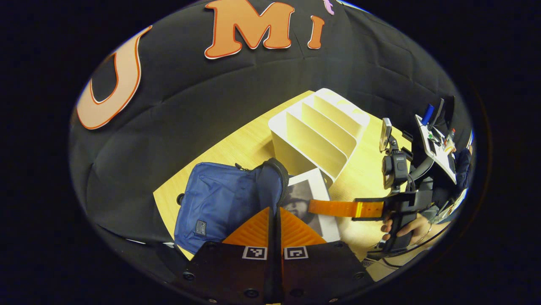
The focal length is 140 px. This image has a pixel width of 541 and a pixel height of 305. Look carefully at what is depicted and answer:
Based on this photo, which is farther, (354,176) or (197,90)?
(354,176)

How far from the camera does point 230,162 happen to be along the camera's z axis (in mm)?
507

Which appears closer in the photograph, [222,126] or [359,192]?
[359,192]

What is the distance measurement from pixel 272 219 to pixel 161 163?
49.2 cm

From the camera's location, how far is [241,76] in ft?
1.30

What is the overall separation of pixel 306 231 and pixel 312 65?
87.2cm

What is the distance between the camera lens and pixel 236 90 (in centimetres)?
43.5

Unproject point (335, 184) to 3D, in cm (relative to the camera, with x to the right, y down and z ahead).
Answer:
(21.8, 11.4, 40.4)

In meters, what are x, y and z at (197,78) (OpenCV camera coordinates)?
(-0.209, -0.246, 0.288)

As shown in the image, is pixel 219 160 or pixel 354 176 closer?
pixel 354 176

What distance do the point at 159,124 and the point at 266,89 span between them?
18.10 inches

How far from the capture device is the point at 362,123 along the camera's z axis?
1.290ft

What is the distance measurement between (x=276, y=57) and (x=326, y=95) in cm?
27.4

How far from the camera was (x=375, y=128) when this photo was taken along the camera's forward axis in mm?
560

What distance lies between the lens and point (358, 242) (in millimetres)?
263

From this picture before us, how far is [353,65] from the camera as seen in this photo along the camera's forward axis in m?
0.60

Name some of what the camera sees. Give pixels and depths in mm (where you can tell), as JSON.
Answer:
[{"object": "wooden bench", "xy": [236, 148], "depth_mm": 546}, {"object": "schoolbag", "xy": [219, 203]}, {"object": "white bookshelf", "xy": [321, 135]}, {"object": "book", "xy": [308, 195]}]

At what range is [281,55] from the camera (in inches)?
16.48
